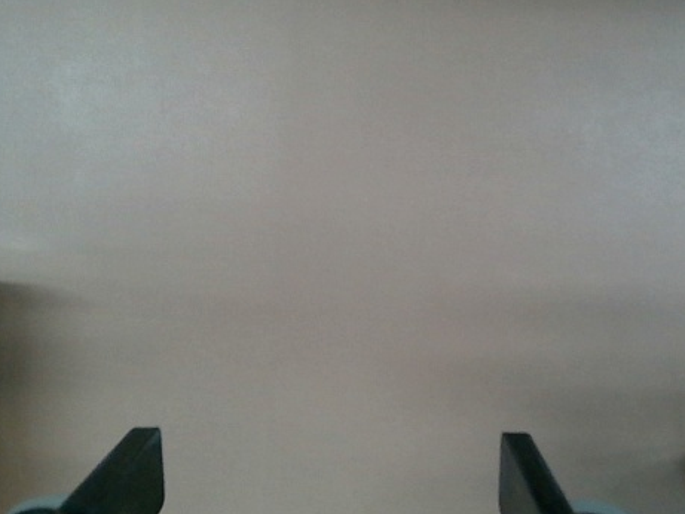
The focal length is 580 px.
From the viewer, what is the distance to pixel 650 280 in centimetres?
54.7

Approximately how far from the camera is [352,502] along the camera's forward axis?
0.58 m

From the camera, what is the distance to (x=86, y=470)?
579 millimetres

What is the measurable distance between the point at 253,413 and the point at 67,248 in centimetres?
23.5

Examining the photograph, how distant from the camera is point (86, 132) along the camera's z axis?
537 millimetres

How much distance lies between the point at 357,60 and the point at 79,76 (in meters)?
0.26

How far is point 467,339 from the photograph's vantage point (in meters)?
0.56

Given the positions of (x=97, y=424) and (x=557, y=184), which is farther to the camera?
(x=97, y=424)

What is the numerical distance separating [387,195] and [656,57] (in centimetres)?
28.7

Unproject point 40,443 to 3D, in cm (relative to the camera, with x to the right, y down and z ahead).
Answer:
(-29.1, 18.0, 57.6)

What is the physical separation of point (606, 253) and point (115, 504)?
0.52m

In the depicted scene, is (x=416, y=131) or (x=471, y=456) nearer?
(x=416, y=131)

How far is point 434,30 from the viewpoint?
0.52 meters

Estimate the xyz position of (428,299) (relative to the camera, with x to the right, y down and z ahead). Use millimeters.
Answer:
(84, 40, 553)

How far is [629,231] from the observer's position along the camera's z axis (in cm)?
54.1

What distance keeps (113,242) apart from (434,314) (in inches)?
12.25

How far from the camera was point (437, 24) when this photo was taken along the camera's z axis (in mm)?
519

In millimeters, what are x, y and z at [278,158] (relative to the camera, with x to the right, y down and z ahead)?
(-59, -92, 538)

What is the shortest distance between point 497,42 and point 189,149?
0.994 ft

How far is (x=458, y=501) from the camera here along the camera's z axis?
1.900 feet
